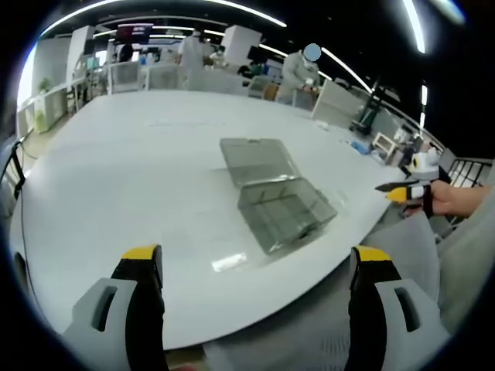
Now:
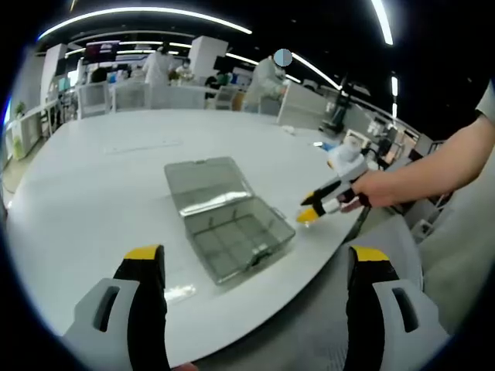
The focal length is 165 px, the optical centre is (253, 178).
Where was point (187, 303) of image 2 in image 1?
[237, 270]
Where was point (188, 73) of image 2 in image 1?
[221, 61]
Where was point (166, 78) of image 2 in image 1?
[201, 63]
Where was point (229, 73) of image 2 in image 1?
[262, 63]
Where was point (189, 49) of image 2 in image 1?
[221, 37]
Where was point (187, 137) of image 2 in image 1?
[229, 120]
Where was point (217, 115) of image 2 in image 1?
[254, 103]
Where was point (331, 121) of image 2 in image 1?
[361, 122]
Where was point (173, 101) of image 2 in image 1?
[211, 85]
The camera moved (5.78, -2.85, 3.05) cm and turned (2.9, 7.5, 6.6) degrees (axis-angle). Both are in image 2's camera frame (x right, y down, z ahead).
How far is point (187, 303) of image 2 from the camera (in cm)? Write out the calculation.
Match in image 1: (237, 270)
Lens distortion: too large to triangulate
Depth by eye: about 16.5 cm
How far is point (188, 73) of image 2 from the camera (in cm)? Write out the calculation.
Match in image 1: (221, 61)
Lens distortion: too large to triangulate
Depth by eye: about 297.2 cm
